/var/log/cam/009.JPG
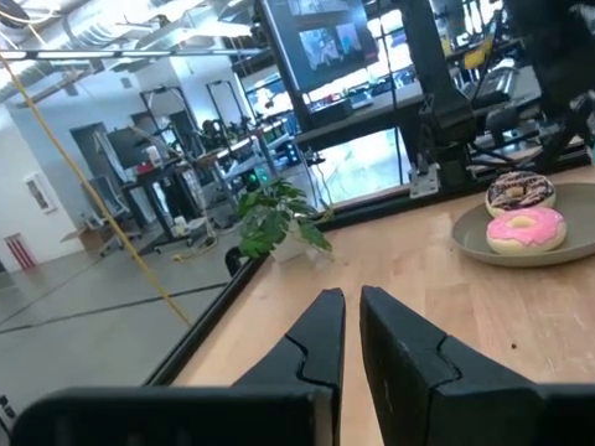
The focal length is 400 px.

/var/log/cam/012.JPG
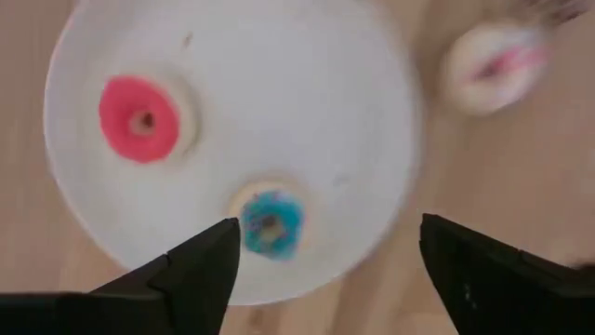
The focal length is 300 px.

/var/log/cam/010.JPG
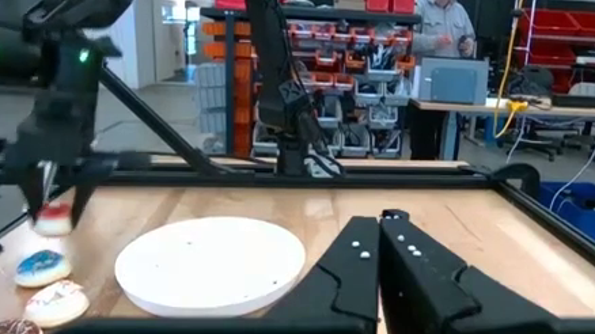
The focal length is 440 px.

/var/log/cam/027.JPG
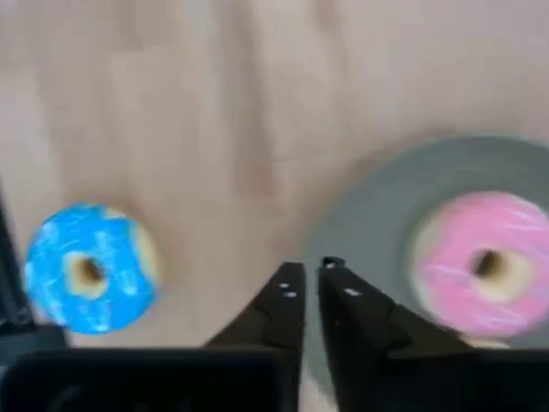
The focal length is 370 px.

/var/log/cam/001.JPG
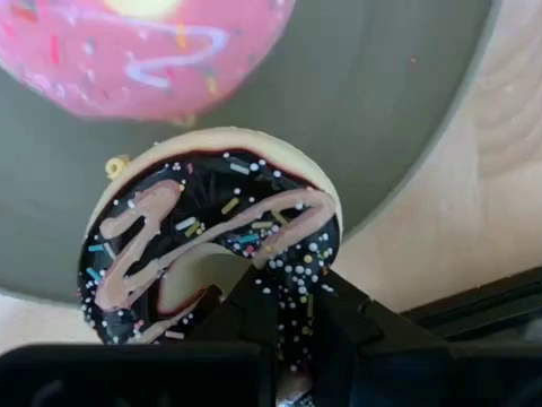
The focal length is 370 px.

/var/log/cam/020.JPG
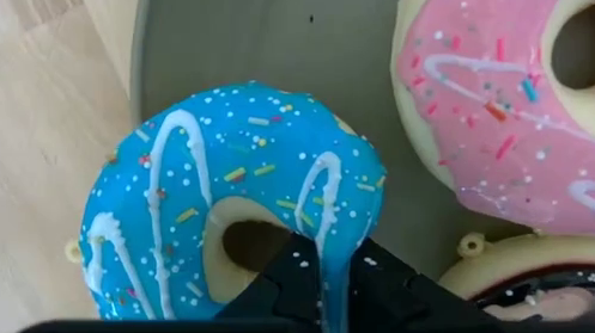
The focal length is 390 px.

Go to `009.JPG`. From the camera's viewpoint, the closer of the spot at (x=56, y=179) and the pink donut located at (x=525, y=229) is the pink donut located at (x=525, y=229).
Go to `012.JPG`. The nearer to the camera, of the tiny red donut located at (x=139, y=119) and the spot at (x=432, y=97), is the tiny red donut located at (x=139, y=119).
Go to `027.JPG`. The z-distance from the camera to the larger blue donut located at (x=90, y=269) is 22.6 centimetres.
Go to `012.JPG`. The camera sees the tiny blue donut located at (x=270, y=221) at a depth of 17.2 centimetres.
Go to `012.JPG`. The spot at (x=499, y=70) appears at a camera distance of 16.3 centimetres.
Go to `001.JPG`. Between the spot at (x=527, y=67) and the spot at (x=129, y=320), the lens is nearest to the spot at (x=129, y=320).
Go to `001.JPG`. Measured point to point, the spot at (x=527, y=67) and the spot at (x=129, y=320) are 15.0 centimetres apart.
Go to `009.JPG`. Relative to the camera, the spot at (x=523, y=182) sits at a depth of 49.3 centimetres.
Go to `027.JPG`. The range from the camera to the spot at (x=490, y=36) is 20.6 centimetres.
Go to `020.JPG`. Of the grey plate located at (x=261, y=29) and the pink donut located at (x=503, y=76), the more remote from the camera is the grey plate.
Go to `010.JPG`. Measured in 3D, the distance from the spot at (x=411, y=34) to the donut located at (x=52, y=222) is 228.6 centimetres.
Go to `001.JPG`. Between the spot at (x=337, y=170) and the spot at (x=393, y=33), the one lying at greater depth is the spot at (x=337, y=170).
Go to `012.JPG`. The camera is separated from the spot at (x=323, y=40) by 16.2 centimetres.
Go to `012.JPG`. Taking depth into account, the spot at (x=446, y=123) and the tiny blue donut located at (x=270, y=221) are 12.4 centimetres apart.
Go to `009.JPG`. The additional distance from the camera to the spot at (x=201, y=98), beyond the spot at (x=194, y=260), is 117.6 centimetres.
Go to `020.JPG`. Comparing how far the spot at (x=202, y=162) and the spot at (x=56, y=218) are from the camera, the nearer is the spot at (x=202, y=162).
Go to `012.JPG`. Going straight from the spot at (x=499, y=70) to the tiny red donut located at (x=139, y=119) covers 19.3 centimetres.
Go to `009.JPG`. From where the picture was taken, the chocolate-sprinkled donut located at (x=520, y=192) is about 48.3 centimetres away.
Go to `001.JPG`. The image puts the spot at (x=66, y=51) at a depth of 10.2 centimetres.
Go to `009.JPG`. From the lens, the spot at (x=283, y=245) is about 68.0 centimetres away.
